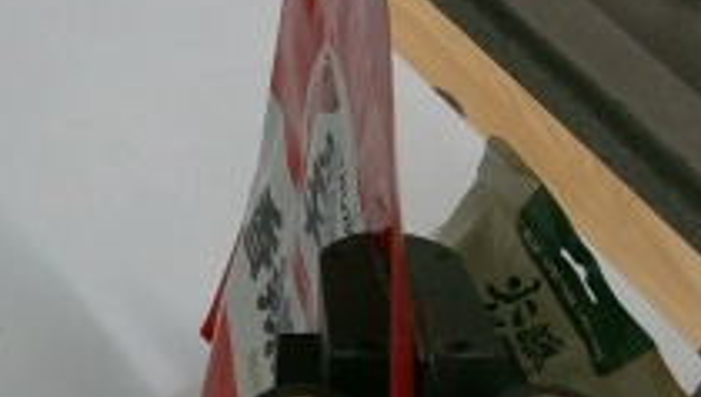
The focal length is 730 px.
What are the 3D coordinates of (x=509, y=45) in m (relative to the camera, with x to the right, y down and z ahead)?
(0.322, -0.311, 1.521)

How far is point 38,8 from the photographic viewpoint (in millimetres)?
468

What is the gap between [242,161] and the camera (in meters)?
0.448

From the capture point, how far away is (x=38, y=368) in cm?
34.7

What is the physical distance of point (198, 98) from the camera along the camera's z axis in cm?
46.5

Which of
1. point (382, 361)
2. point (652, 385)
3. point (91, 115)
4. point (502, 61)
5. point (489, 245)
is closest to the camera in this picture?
point (382, 361)

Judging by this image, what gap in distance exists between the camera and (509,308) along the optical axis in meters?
0.329

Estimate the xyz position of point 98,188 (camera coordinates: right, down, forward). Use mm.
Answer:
(-145, -5, 410)

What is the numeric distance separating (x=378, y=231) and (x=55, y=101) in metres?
0.382

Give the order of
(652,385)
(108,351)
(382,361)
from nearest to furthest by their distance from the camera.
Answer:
(382,361), (652,385), (108,351)

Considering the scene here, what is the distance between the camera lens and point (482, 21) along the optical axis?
5.039ft

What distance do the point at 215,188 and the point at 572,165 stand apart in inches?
10.85

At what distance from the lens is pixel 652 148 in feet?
4.824

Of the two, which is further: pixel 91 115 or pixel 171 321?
pixel 91 115

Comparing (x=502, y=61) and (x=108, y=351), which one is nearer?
(x=108, y=351)

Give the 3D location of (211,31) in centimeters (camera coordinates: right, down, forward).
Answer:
(-9.5, -11.3, 49.9)

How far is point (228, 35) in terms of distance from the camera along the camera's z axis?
501mm

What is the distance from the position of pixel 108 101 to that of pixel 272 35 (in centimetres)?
12.8

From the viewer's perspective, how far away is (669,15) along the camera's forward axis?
1719 millimetres

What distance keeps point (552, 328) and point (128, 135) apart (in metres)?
0.270

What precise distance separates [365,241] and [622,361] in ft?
0.645

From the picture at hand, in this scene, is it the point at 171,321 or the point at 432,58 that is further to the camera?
the point at 432,58

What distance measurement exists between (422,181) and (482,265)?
151 millimetres
